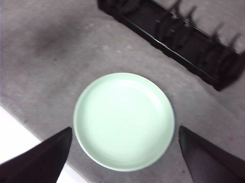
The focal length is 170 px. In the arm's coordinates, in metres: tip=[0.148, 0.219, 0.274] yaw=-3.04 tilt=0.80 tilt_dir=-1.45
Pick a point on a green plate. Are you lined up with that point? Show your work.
Green plate: pixel (124, 120)
Going straight down, the gripper lands at: (127, 155)
Offset right in the image ≈ -0.006 m
Offset up in the image ≈ 0.073 m
Image right, in the arm's axes = (cos(yaw), sin(yaw)) = (cos(-3.04), sin(-3.04)) = (-0.995, -0.101)
Image up, in the arm's axes = (-sin(yaw), cos(yaw)) = (0.101, -0.995)
Move = offset right × image right + offset up × image up = -0.006 × (-0.995, -0.101) + 0.073 × (0.101, -0.995) = (0.013, -0.072) m
Target = tip + move = (0.148, 0.219) + (0.013, -0.072) = (0.161, 0.147) m
Length of the move = √(0.013² + (-0.072)²) = 0.073 m
Lined up (within 0.02 m)? 0.073 ≥ 0.02, so no
